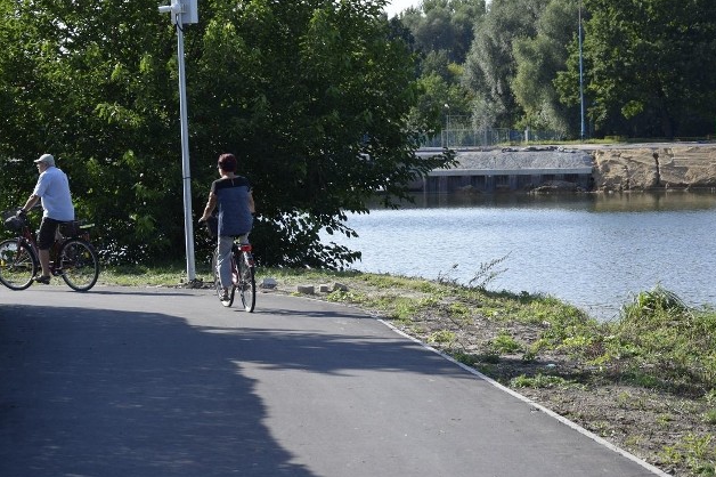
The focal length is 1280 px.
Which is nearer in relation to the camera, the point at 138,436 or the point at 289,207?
the point at 138,436

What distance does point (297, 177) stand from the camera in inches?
1019

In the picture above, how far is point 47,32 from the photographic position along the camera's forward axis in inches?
989

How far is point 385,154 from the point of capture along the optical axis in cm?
2723

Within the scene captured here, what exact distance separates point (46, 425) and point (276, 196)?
1831cm

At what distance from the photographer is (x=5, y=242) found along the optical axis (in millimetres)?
18530

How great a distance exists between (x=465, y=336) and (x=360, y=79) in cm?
1353

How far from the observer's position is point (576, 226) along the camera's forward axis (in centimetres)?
4614

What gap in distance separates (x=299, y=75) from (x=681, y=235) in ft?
61.6

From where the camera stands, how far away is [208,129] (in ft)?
81.7

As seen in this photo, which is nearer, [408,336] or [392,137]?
[408,336]

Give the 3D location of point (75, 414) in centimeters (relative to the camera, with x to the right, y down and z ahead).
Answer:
(-195, 122, 880)

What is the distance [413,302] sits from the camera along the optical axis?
1635 cm

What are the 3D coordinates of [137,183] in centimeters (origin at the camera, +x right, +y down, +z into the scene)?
(-419, -105, 2427)

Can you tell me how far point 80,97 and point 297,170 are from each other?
4.40 meters

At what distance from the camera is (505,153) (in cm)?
7901

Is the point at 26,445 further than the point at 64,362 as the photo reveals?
No

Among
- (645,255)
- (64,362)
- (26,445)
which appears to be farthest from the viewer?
(645,255)

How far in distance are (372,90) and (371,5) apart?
5.92ft

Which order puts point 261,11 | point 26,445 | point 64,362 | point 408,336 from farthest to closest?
point 261,11 > point 408,336 > point 64,362 > point 26,445

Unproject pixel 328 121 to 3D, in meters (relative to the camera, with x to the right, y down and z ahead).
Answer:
(-0.57, -2.27, 24.94)

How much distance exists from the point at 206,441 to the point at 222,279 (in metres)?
7.73

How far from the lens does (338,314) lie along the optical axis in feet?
50.1
